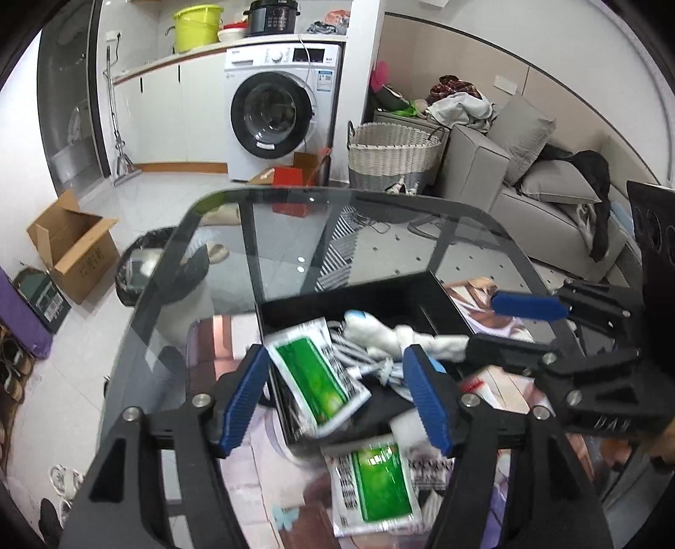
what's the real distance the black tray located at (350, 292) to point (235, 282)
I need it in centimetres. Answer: Somewhere around 19.4 cm.
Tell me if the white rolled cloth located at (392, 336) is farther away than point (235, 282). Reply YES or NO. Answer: NO
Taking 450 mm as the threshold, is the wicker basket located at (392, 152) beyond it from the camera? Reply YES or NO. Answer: YES
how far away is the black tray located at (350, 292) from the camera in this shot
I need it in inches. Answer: The black tray located at (350, 292) sits about 9.0 in away.
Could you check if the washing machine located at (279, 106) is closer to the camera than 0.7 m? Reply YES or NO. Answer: NO
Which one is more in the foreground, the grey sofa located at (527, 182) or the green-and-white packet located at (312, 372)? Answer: Going with the green-and-white packet.
